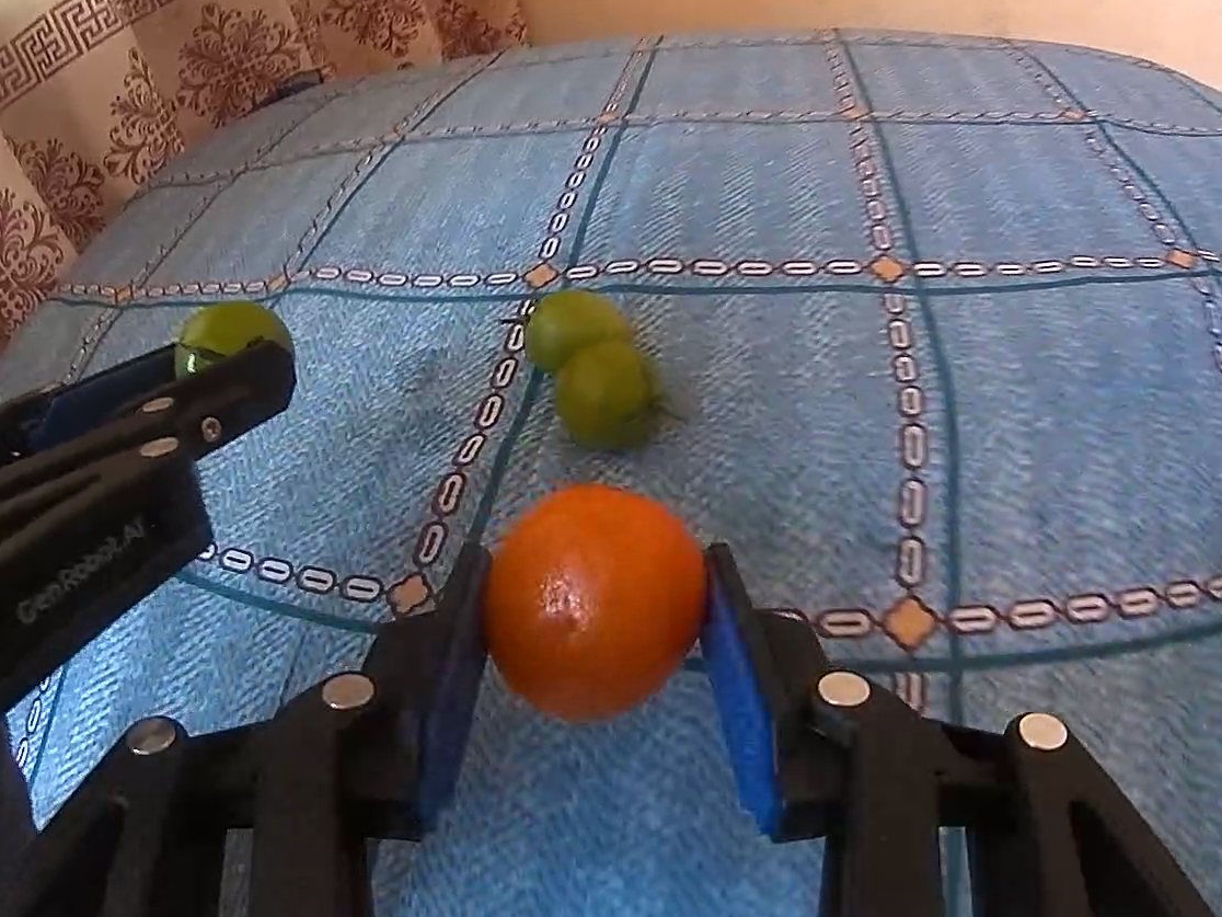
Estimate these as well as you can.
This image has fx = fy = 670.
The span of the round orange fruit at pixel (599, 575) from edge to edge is 35 mm.
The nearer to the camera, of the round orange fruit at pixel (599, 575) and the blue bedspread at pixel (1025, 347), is the round orange fruit.
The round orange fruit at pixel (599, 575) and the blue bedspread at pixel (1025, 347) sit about 161 mm from each other.
